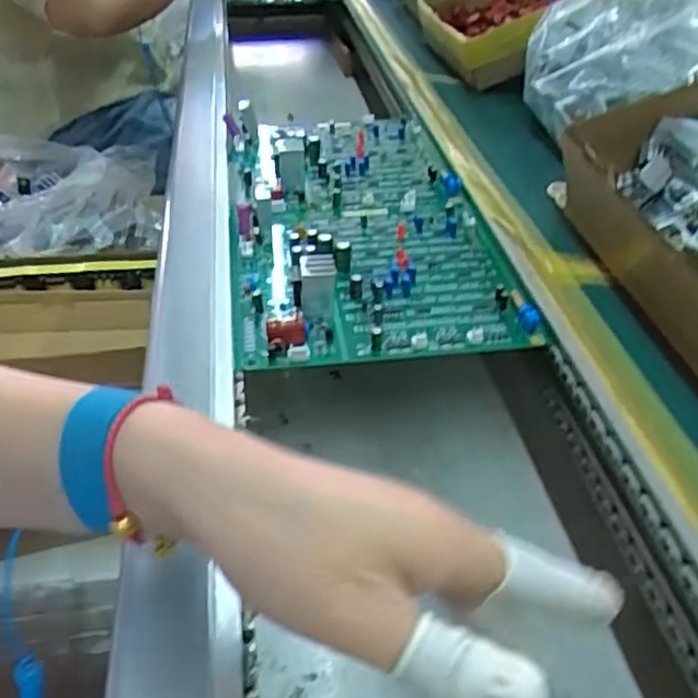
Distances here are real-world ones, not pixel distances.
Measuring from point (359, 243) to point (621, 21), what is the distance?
0.317m

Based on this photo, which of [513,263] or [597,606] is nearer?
[597,606]

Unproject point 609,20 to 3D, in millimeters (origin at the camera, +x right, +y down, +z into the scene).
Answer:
(225, -283, 604)

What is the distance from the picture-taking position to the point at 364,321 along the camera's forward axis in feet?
1.431

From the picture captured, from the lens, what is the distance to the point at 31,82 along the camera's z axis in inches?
42.61

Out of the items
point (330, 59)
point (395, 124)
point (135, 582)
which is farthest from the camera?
point (330, 59)

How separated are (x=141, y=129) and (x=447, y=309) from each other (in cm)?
83.3

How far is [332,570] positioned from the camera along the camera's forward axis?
19.0cm

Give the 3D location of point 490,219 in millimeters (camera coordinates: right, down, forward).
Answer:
(105, -96, 523)

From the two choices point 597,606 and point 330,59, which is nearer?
point 597,606

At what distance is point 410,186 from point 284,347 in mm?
238

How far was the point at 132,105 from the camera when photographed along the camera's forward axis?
3.688 feet

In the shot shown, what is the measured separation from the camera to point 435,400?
0.534 m

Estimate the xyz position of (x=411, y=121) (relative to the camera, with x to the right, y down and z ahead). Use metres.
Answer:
(0.061, -0.221, 0.679)

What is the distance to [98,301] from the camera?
0.615 m

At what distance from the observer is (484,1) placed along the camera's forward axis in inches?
34.73

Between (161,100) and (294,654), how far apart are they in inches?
39.24

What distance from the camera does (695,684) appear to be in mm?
300

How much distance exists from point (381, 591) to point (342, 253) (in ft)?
1.005

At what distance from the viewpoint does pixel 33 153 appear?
0.933m

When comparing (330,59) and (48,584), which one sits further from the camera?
(330,59)

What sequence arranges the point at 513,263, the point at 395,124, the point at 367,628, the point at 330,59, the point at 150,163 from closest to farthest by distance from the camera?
1. the point at 367,628
2. the point at 513,263
3. the point at 395,124
4. the point at 150,163
5. the point at 330,59

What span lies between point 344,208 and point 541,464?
24.4 centimetres
